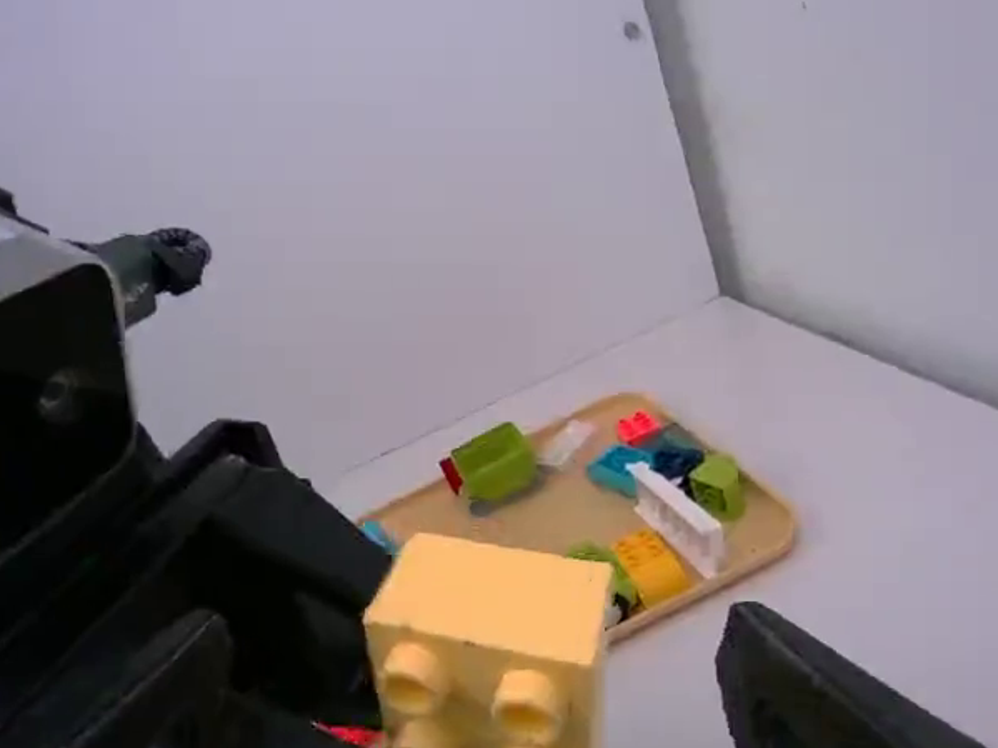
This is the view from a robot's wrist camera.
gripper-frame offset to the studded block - right: 0.1 in, up: 0.3 in, back: 0.3 in
